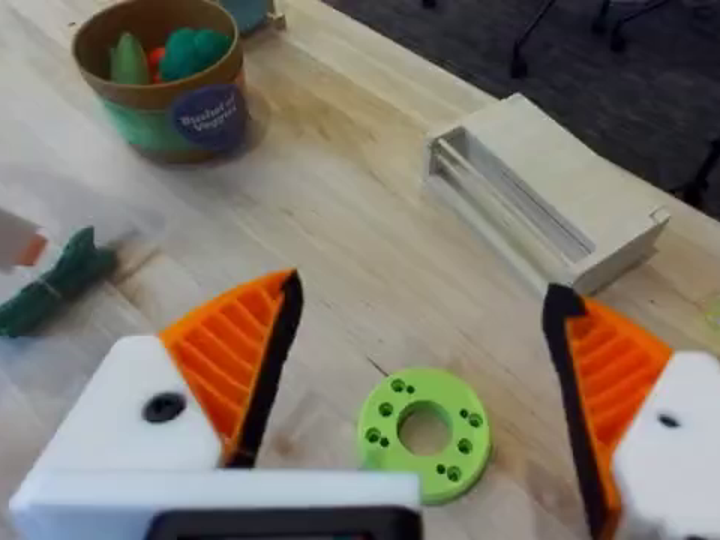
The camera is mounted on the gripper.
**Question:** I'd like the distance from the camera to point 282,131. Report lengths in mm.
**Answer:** 560 mm

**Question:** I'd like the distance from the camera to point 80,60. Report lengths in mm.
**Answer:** 480 mm

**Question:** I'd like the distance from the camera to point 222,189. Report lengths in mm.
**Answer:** 516 mm

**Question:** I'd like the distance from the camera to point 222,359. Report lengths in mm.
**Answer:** 148 mm

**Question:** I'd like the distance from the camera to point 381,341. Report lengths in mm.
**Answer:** 421 mm

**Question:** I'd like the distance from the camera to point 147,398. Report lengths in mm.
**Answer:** 129 mm

